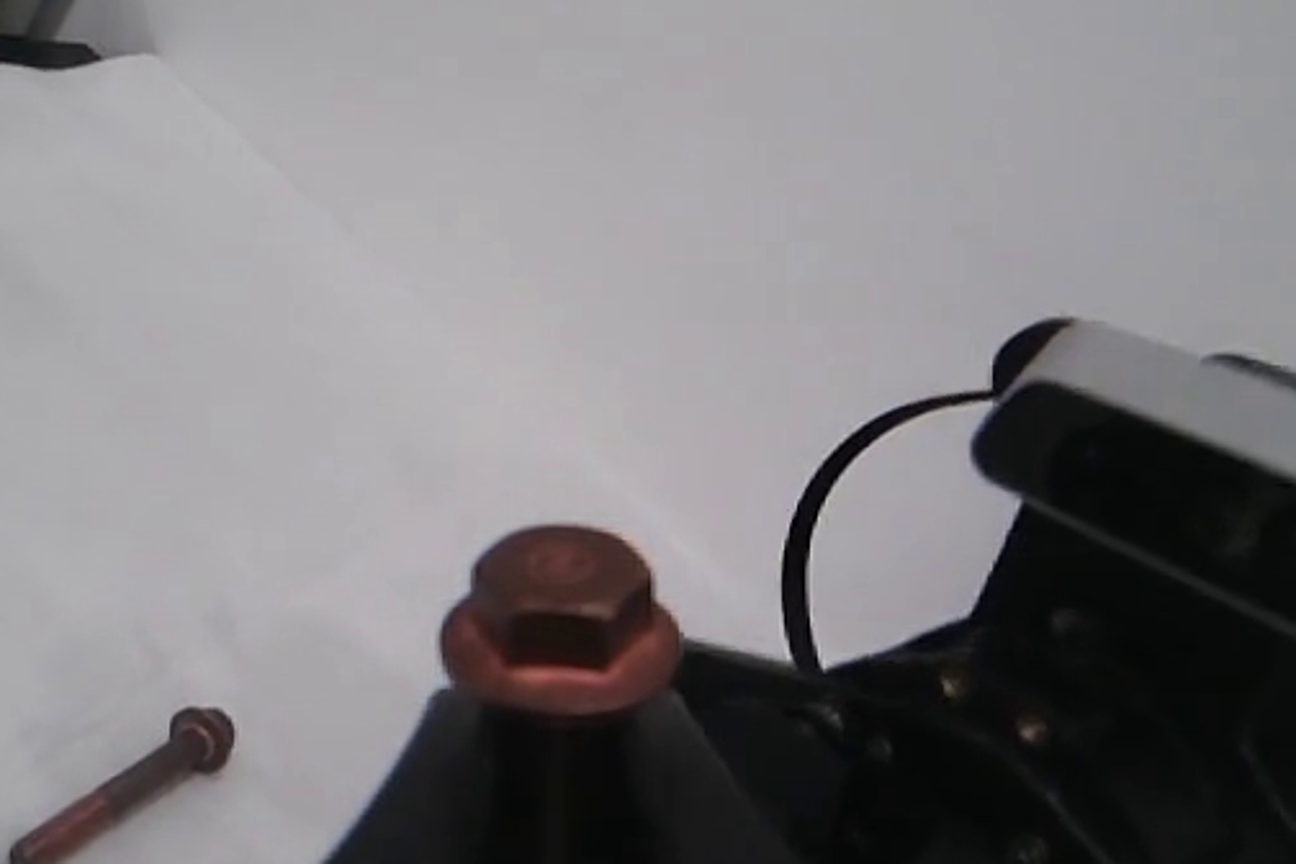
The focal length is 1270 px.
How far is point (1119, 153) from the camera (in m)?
0.568
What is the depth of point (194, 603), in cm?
41.2
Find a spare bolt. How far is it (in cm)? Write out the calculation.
Position in the image: (119, 793)
Edges: (9, 854), (229, 722)
Span in pixels = √((229 − 9)² + (854 − 722)²) = 257 px
Real span ≈ 7.1 cm
Depth = focal length × real span / span in pixels = 1270 × 7.1 / 257 = 35.1 cm
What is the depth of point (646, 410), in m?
0.685
